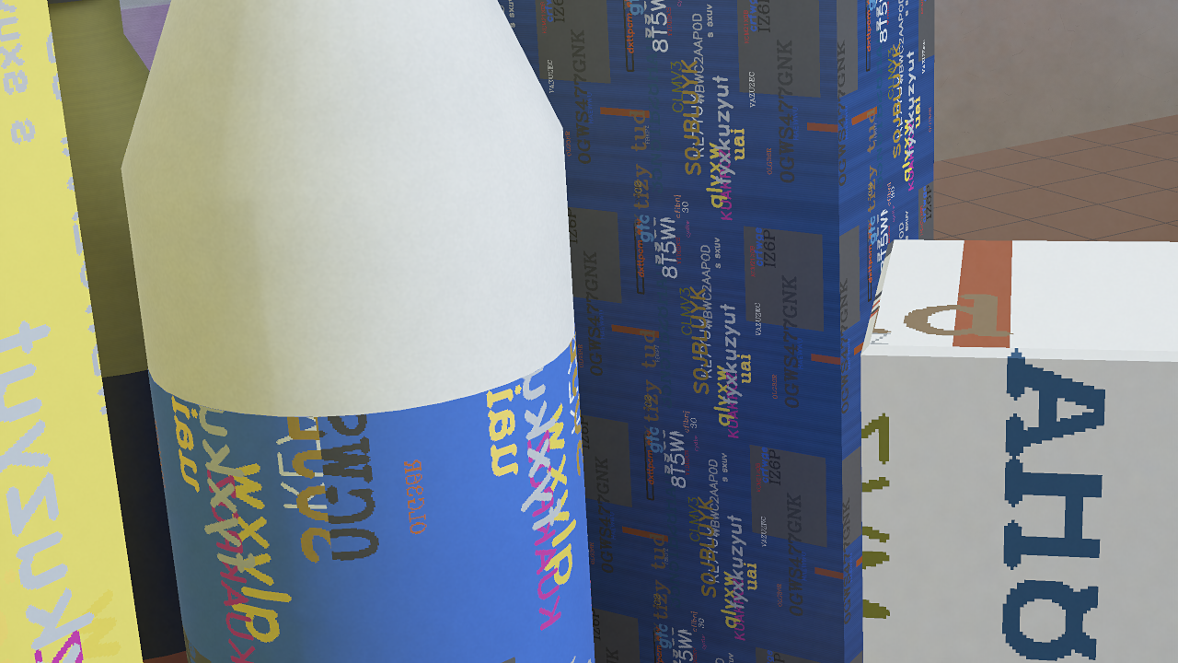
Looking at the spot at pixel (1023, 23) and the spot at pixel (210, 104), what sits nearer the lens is the spot at pixel (210, 104).
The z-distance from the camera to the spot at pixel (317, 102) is 29 cm.
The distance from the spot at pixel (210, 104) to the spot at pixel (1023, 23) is 269 cm.
